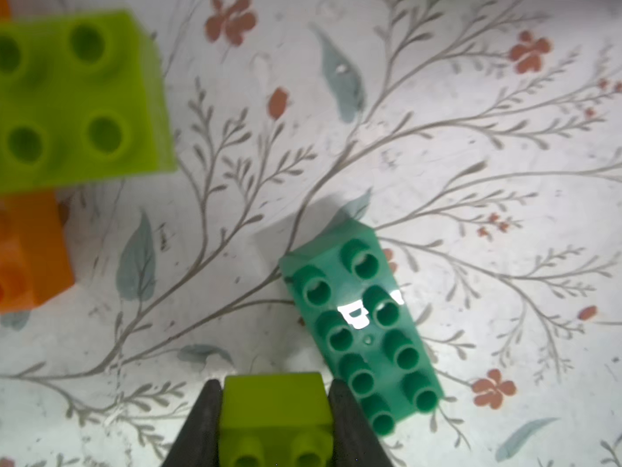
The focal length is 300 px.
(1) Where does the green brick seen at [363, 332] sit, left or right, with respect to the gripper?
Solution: Right, no doubt.
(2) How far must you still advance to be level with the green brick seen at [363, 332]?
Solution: 0.7 centimeters from the fingertips.
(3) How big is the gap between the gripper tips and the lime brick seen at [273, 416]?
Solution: That's about 2.1 centimeters.
